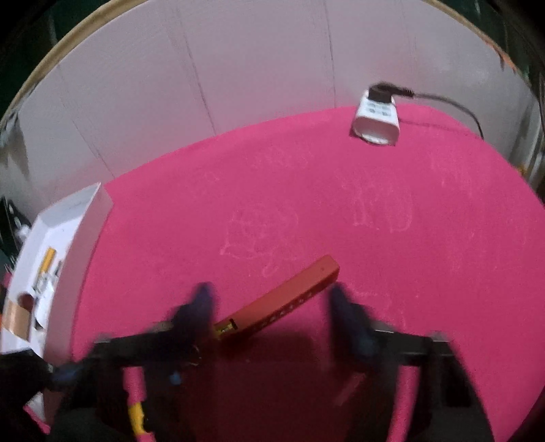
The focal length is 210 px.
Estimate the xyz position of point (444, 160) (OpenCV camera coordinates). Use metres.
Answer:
(0.210, -0.083, 0.177)

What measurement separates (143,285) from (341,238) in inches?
6.44

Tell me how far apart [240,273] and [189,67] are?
0.266 meters

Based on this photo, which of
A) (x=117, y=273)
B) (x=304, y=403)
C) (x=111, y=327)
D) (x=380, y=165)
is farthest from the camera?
(x=380, y=165)

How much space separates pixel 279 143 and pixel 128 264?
213 millimetres

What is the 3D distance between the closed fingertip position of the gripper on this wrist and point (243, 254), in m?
0.036

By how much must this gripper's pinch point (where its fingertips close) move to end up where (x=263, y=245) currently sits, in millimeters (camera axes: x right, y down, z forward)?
(-6, -25, 25)

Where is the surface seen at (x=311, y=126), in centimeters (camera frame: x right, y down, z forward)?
(5.5, -14.0, 25.5)

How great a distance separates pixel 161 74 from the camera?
19.5 centimetres

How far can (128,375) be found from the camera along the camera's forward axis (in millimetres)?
100

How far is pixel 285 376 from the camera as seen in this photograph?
0.317ft

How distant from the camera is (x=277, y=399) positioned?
0.290 ft

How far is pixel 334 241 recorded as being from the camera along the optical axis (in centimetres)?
14.5

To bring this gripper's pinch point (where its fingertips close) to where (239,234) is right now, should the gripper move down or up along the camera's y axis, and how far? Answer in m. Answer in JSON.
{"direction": "up", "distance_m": 0.033}

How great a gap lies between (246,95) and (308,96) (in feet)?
0.307

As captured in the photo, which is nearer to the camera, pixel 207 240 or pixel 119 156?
pixel 207 240

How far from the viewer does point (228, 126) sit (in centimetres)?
28.2

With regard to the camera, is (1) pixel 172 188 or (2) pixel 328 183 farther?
(1) pixel 172 188

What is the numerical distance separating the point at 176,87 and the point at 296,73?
0.169m

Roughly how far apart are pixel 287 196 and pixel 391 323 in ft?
0.424

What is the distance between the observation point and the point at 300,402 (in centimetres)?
8.5

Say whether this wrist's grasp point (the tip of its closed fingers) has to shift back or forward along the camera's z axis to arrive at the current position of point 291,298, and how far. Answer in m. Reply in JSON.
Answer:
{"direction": "back", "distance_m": 0.021}

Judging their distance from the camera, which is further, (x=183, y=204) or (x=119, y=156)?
(x=119, y=156)

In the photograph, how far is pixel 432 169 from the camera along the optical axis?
171 millimetres

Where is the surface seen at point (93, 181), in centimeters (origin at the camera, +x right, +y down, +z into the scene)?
(-31.9, -8.8, 27.1)

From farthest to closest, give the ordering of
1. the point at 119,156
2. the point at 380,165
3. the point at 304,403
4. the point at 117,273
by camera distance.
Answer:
the point at 119,156
the point at 380,165
the point at 117,273
the point at 304,403

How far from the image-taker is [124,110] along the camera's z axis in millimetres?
212
